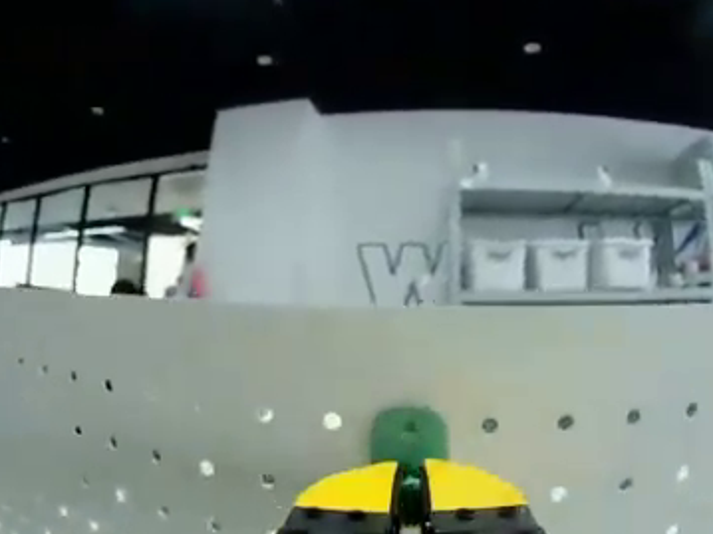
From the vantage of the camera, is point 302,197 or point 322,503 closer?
point 322,503

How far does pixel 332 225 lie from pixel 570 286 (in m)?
1.55

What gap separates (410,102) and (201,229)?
168.3 centimetres

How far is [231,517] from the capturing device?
0.14 m

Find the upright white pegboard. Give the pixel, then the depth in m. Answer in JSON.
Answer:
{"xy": [165, 431], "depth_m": 0.147}

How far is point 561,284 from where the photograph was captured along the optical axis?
74.38 inches

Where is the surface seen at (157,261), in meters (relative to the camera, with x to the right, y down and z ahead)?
(-1.825, -0.053, 3.558)

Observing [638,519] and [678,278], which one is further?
[678,278]

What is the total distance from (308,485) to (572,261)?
2.06 m

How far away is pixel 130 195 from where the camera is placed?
149.01 inches

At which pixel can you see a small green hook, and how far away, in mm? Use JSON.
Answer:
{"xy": [408, 433], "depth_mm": 124}

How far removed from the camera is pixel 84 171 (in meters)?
3.86

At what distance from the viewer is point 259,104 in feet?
9.44

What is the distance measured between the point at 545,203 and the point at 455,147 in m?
0.60

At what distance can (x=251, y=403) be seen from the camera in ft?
0.46

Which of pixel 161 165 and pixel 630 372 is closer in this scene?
pixel 630 372

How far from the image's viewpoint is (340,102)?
2.83 meters

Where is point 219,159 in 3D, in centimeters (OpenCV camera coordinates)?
(-98.5, -75.1, 281.8)

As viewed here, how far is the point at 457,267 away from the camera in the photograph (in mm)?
1994
